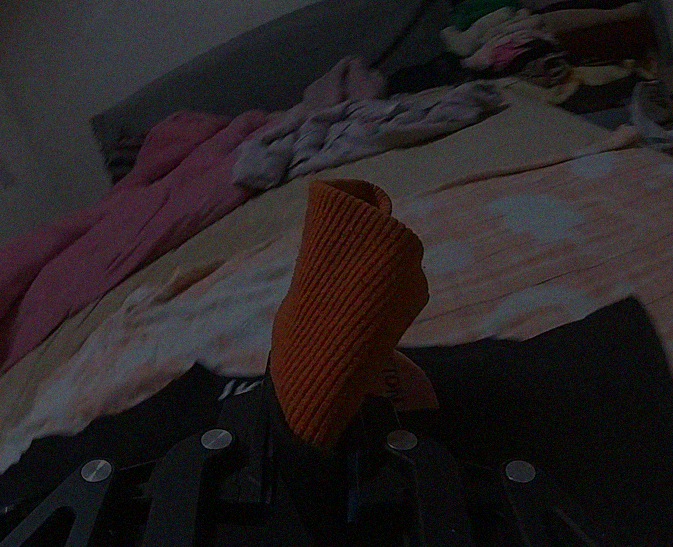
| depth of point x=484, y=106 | 0.84 m |
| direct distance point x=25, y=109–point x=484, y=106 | 3.03 m |
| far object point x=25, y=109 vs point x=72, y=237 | Point x=25, y=109 |
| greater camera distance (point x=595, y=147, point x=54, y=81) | Point x=54, y=81 |
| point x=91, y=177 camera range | 2.29 m |
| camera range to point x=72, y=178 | 2.30 m |
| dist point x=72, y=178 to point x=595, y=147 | 2.98 m |
